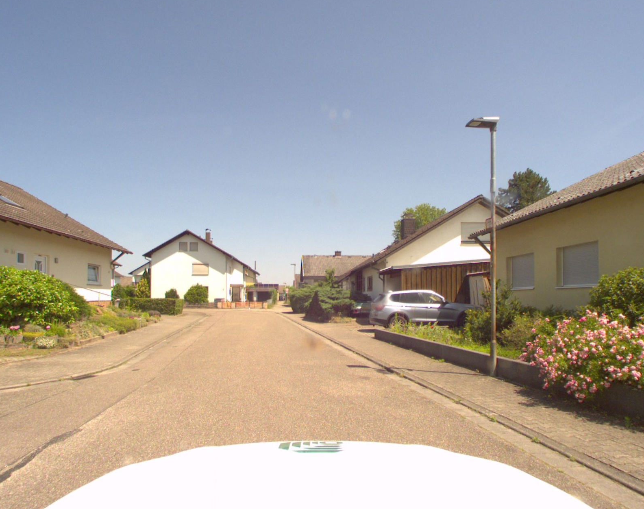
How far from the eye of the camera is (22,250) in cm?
1570

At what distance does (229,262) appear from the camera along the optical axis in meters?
51.8

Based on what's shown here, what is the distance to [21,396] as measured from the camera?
18.8 ft

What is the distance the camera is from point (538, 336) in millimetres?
6967

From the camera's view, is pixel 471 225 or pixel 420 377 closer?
pixel 420 377

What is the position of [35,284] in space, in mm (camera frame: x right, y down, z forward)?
(-8708, 907, 11523)

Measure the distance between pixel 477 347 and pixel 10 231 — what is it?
17165 millimetres

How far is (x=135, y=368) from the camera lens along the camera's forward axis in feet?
27.2

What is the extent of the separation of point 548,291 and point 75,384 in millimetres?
13030

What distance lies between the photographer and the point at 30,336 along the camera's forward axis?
10218 millimetres

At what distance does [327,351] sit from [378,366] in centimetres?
244

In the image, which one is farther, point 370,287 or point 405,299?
point 370,287

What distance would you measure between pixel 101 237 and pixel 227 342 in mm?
15458

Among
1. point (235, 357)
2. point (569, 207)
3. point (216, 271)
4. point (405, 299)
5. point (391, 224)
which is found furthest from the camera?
point (391, 224)

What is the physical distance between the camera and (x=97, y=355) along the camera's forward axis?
9.88 meters

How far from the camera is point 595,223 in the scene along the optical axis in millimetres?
10940

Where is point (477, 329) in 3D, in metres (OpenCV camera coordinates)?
(4.41, 2.14, 11.37)

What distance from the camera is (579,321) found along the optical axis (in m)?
5.89

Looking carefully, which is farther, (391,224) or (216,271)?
(391,224)

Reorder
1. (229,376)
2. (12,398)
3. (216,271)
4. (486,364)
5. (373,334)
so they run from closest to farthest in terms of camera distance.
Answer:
(12,398) → (229,376) → (486,364) → (373,334) → (216,271)

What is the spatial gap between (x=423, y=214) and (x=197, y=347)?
68957mm

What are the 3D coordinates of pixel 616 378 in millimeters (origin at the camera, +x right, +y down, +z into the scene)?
(3599, 1514, 4873)

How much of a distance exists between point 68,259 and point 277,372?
16.3m
